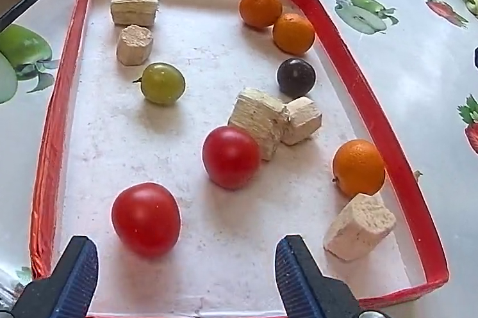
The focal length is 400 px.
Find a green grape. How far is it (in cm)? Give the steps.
Location: (160, 81)
Edges: (145, 67), (177, 99)
Span in the image = √((177 - 145)² + (99 - 67)²) = 45 px
Physical span ≈ 2.8 cm
Distance = focal length × physical span / span in the image = 400 × 2.8 / 45 = 24.9 cm
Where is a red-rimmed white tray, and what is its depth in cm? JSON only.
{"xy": [107, 139], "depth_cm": 22.7}
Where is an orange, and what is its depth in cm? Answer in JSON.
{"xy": [359, 171], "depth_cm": 20.6}
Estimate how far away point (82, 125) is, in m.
0.231
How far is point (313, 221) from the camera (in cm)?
21.1
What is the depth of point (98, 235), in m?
0.187
